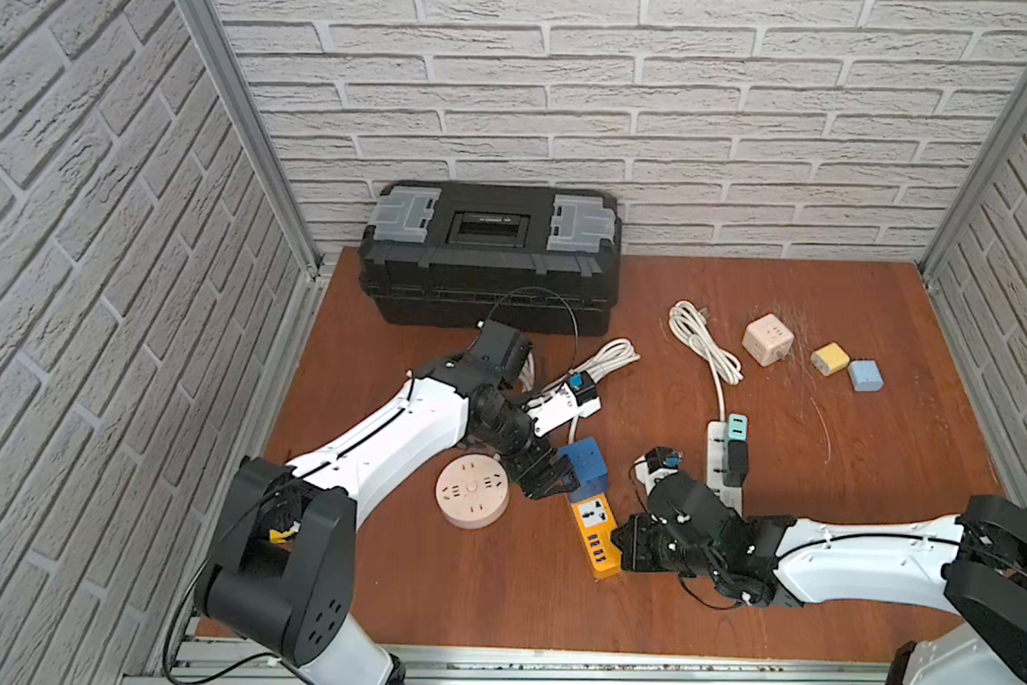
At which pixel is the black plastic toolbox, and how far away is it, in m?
(517, 259), 0.998 m
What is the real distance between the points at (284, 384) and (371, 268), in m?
0.255
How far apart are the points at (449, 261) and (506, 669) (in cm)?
57.5
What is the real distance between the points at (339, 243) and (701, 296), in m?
0.695
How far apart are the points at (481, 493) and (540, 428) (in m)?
0.193
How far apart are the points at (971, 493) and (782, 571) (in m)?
0.516
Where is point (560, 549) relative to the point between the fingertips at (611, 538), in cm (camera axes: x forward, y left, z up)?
2.7, 6.9, -2.5
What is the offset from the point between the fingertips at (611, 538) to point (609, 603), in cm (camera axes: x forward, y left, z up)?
-1.5, 0.4, -8.1
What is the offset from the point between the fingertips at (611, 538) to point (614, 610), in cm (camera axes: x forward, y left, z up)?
-2.2, -0.3, -8.6
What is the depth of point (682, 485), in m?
0.692
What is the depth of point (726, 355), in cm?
105.7
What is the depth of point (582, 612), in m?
0.839
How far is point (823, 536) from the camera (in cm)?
59.9
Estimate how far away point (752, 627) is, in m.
0.829
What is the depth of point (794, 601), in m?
0.626
